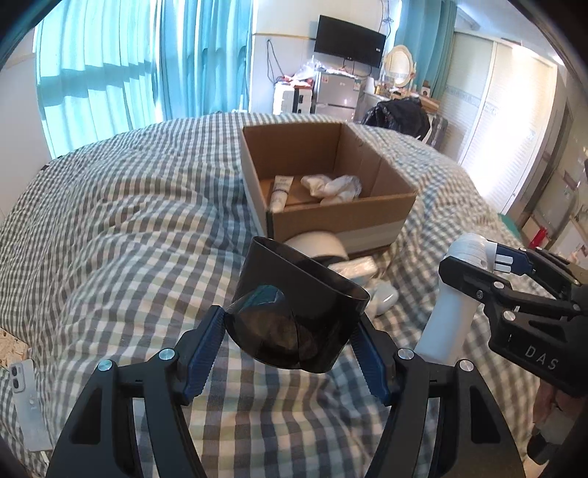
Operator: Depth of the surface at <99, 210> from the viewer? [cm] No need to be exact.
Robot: Approximately 26 centimeters.
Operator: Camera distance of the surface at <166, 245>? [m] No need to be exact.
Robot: About 0.23 meters.
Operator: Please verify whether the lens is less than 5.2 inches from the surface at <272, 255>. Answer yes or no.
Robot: Yes.
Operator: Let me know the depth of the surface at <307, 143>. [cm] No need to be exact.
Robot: 38 centimeters.
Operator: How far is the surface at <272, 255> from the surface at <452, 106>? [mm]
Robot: My estimate is 3106 millimeters.
